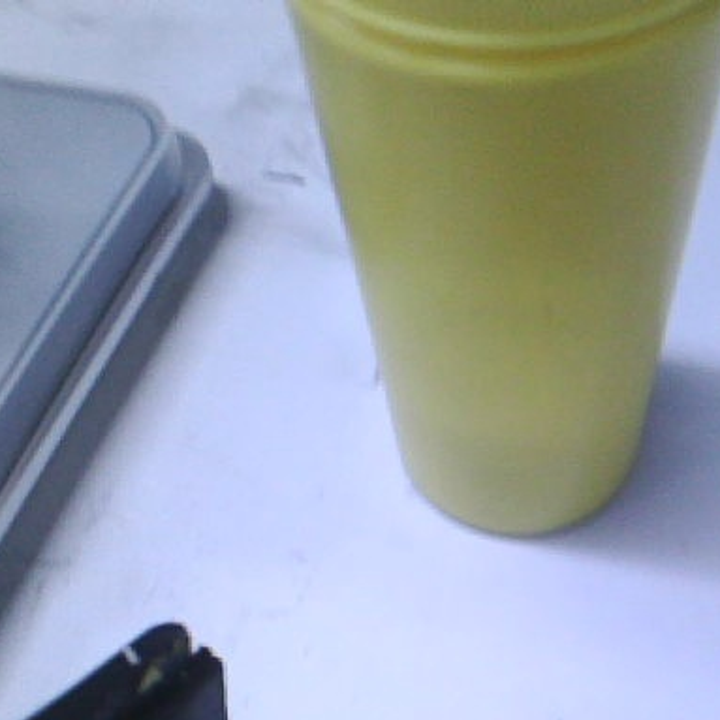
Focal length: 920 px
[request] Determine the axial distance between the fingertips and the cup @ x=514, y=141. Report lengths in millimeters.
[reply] 21 mm forward.
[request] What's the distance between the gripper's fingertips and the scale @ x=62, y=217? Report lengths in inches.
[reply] 7.6 in from the fingertips.
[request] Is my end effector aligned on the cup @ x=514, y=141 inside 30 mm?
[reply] No.
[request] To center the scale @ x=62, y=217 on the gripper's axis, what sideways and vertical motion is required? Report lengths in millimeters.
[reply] You'd move 117 mm left and 37 mm up.
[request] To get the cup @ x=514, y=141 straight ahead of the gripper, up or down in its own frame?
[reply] It's up.
